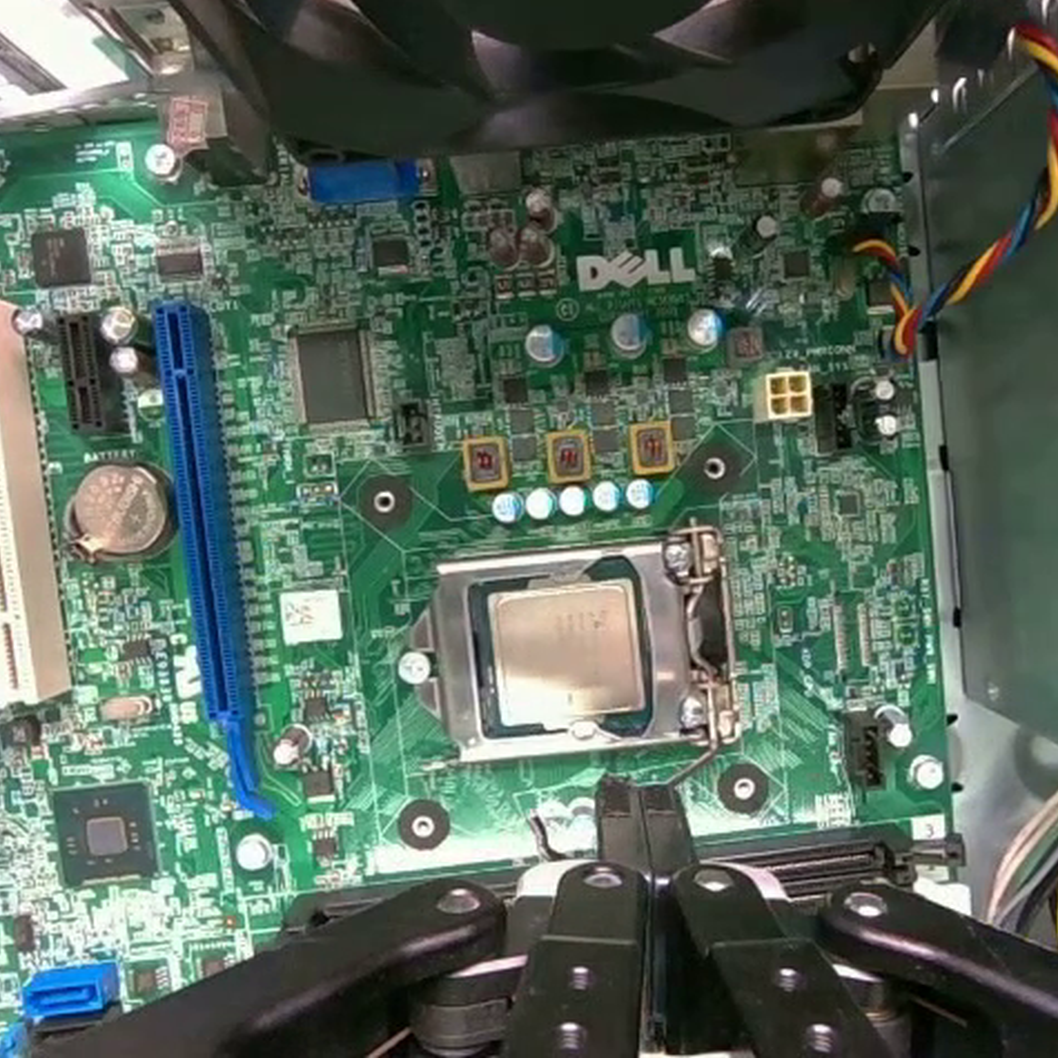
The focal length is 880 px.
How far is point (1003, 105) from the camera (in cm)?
17.2
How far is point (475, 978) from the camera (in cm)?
10.1
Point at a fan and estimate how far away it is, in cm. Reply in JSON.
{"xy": [357, 72], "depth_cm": 12.8}
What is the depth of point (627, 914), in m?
0.104
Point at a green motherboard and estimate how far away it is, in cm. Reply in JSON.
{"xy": [544, 395], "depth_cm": 19.9}
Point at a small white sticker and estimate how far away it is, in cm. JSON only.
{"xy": [306, 611], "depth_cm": 19.9}
